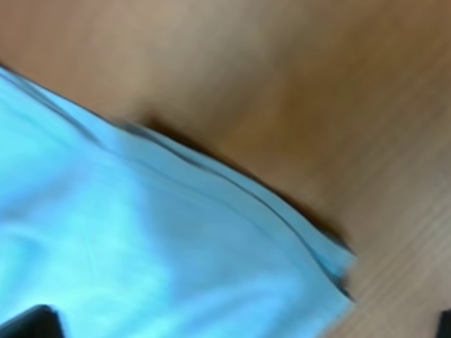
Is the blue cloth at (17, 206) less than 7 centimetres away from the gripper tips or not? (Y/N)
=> N
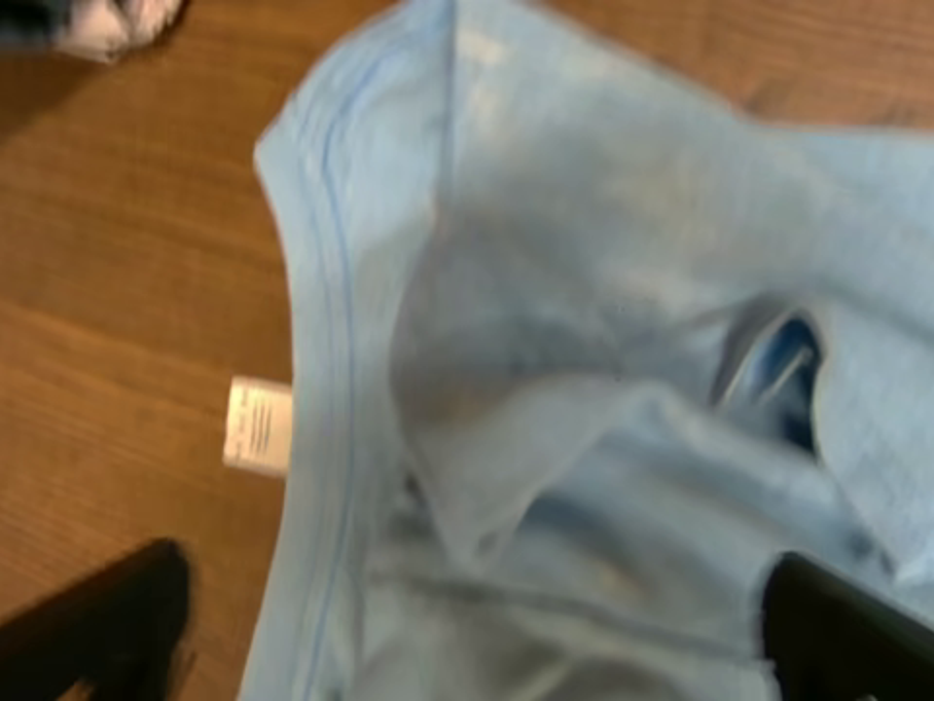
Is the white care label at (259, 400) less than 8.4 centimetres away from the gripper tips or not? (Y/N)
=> N
